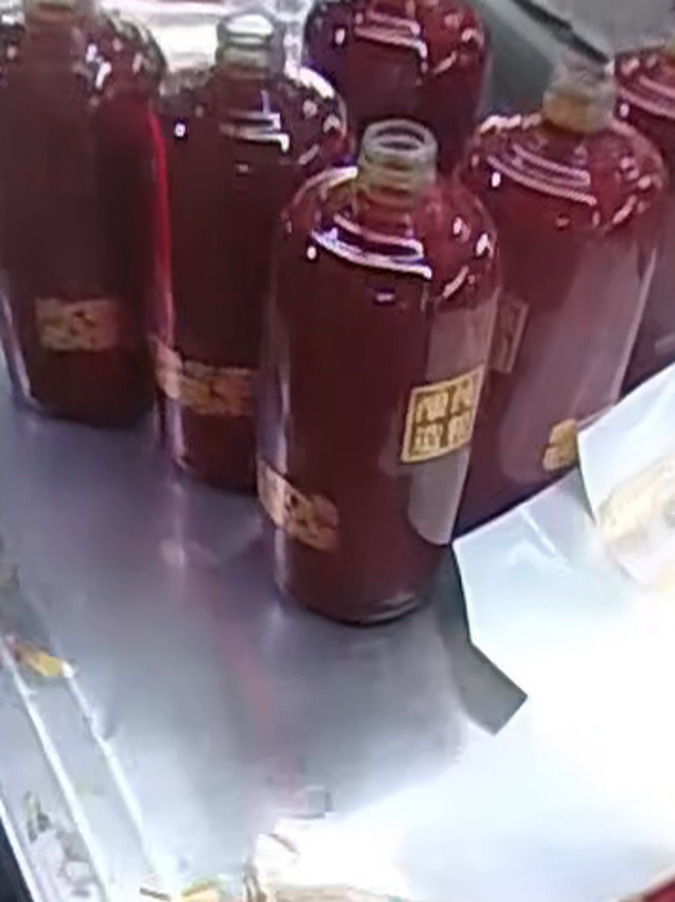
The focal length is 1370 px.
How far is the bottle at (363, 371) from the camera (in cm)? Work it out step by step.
Opposite edges: (401, 120), (347, 624)
Physical size ≈ 18.8 cm
Size in the image = √((401 - 347)² + (624 - 120)²) = 507 px
Depth = focal length × physical size / size in the image = 1370 × 18.8 / 507 = 50.8 cm
